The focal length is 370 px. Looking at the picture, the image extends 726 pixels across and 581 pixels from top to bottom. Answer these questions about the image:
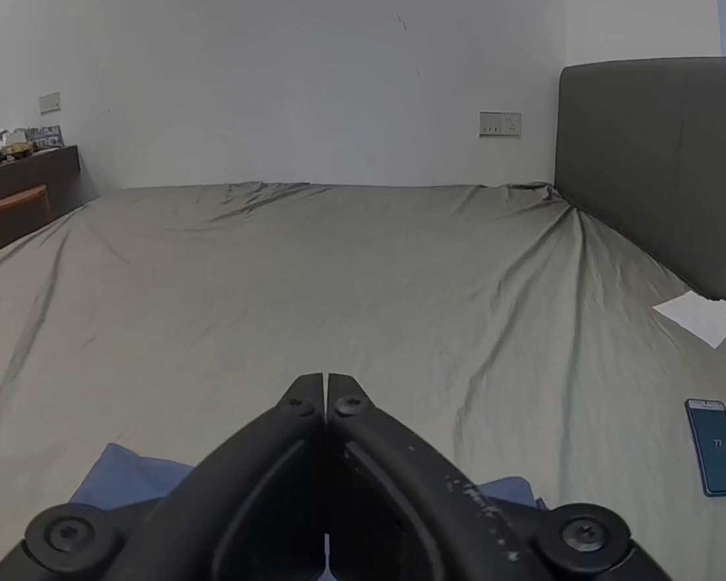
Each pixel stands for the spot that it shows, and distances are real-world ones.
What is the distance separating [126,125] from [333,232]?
1.215 m

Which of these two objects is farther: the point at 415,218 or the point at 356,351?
the point at 415,218

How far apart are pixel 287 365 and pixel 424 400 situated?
199 millimetres

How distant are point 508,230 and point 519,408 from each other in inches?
25.99

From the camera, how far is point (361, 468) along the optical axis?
0.255 feet

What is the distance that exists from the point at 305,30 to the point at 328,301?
1.115 meters

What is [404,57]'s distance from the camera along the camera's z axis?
1.205 m

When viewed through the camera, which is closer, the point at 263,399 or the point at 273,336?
the point at 263,399

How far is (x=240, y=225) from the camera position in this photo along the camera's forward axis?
104.9 cm

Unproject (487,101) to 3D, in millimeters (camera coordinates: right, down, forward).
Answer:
(503, -713, 1270)

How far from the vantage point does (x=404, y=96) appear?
128.0 centimetres

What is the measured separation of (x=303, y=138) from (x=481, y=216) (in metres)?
0.769

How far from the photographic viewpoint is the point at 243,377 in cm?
50.5

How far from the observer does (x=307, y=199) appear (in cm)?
128.5

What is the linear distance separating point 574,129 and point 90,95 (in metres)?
2.126

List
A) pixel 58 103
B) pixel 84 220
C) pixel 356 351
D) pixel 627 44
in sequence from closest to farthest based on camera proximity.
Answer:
pixel 356 351
pixel 627 44
pixel 84 220
pixel 58 103

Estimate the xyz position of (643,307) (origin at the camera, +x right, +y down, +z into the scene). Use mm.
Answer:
(554, 60, 612)

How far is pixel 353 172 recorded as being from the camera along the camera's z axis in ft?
4.712

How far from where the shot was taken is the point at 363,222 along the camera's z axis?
1067mm

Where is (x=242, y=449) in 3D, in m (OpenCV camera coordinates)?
(-0.025, 0.035, 0.074)

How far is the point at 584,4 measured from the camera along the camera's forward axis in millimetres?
916

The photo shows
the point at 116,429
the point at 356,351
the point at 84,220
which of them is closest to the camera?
the point at 116,429

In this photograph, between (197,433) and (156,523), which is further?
(197,433)
